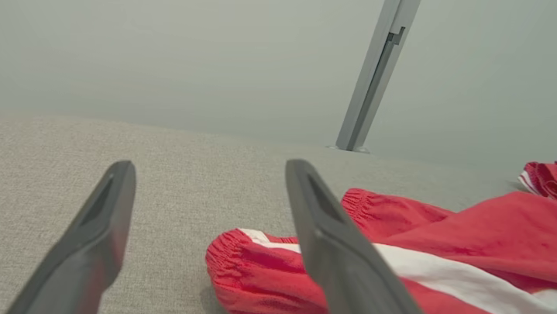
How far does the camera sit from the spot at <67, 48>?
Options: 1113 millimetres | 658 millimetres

658 millimetres

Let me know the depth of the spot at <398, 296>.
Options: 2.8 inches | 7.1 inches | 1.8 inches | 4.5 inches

2.8 inches

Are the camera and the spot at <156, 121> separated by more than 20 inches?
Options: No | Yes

Yes

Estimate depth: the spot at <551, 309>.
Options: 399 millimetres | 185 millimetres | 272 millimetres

272 millimetres

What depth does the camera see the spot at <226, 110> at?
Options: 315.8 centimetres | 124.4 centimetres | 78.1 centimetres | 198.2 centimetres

78.1 centimetres

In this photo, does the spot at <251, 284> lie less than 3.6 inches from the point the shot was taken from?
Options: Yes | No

No

